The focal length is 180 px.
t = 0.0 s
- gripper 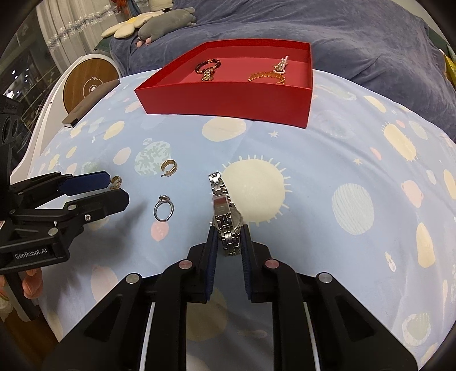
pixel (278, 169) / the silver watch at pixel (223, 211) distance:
2.5 inches
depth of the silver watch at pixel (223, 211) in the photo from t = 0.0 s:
5.0 inches
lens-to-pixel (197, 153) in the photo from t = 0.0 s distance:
7.1 inches
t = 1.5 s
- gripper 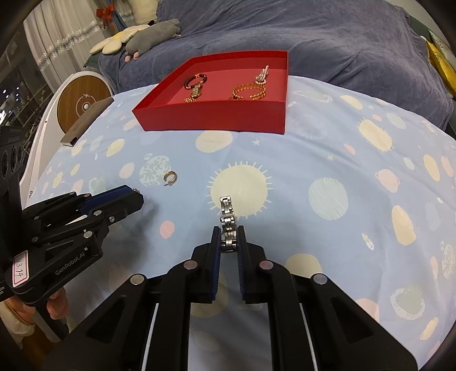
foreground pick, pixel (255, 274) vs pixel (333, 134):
pixel (255, 274)
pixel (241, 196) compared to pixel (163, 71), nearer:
pixel (241, 196)
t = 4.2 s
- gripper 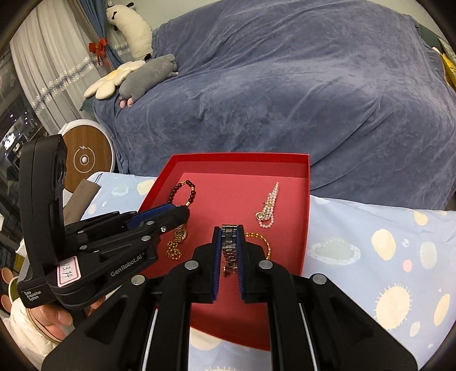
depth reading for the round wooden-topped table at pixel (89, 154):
33.5 inches
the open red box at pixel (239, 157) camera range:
10.6 inches
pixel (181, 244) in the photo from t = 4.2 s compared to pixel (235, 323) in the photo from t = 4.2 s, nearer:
pixel (235, 323) in the photo from t = 4.2 s
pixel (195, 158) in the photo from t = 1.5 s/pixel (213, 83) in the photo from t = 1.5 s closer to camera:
pixel (195, 158) in the photo from t = 1.5 s
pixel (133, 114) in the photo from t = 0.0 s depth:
10.2 inches
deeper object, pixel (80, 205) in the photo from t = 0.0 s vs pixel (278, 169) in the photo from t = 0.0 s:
pixel (278, 169) in the photo from t = 0.0 s
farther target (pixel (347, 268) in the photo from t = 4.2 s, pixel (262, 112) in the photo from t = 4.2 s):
pixel (262, 112) in the photo from t = 4.2 s
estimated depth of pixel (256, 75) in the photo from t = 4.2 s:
23.3 inches
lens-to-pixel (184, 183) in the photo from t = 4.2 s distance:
12.7 inches
